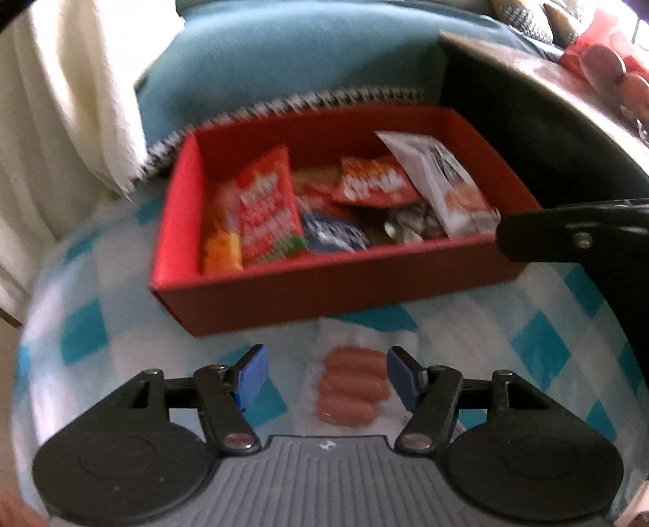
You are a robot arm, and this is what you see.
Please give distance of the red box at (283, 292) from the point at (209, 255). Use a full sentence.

The segment joining the red box at (283, 292) and the point at (209, 255) has a length of 8.9 cm.

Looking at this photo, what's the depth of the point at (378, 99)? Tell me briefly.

The point at (378, 99) is at a depth of 30.6 cm.

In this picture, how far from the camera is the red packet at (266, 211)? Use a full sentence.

From where the picture was taken, the red packet at (266, 211) is about 22.4 cm away.

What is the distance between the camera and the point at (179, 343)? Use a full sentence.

The picture puts the point at (179, 343) at a depth of 20.2 cm.

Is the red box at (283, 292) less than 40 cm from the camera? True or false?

true

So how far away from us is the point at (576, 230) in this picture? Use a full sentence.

In camera coordinates, the point at (576, 230) has a depth of 6.6 cm.

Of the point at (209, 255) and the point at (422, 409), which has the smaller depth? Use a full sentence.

From the camera's viewpoint, the closer of the point at (209, 255) and the point at (422, 409) is the point at (422, 409).

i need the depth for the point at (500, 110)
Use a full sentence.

From where the picture was taken, the point at (500, 110) is about 26.2 cm away.

